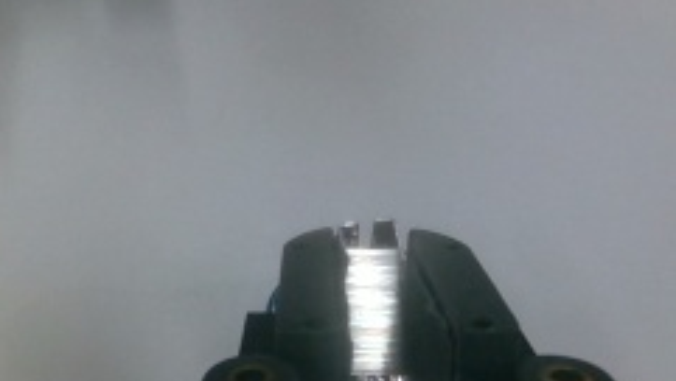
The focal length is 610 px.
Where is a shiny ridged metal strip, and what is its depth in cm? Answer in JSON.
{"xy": [368, 309], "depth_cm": 9.8}
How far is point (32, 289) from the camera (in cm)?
19.1
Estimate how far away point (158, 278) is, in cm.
19.2
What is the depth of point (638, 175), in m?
0.21
